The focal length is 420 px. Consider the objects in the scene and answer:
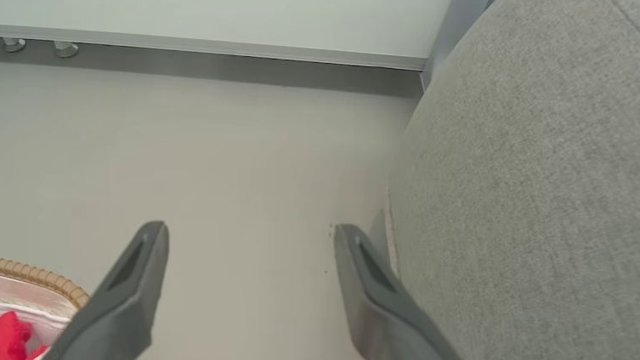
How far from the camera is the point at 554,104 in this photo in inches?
8.37

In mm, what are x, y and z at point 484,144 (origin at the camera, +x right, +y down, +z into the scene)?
(85, -18, 243)

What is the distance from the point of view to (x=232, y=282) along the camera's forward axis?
43.6cm

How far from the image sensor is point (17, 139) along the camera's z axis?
508mm

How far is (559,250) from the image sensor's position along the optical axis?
18.3cm

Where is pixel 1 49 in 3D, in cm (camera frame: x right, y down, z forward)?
(-53.4, -22.5, 62.1)

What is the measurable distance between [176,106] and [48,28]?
216mm

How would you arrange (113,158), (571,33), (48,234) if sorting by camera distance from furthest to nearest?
(113,158) > (48,234) > (571,33)

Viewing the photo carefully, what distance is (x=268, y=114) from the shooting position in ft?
2.002

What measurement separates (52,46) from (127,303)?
75.0 centimetres

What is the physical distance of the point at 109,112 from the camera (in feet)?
1.855

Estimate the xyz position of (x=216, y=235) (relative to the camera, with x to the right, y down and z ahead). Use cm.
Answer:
(-11.9, 6.4, 46.9)

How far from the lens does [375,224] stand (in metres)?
0.517

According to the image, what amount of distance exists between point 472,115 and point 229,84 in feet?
1.479

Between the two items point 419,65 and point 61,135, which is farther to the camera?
point 419,65

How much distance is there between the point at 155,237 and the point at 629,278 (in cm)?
15.6

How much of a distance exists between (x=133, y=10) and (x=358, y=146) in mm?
356

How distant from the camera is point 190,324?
1.306ft

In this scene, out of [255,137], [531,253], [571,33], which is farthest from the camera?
[255,137]

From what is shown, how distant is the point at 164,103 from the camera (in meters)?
0.594

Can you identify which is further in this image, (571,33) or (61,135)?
(61,135)

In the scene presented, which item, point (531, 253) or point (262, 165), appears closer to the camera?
point (531, 253)

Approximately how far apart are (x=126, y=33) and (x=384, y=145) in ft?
1.293
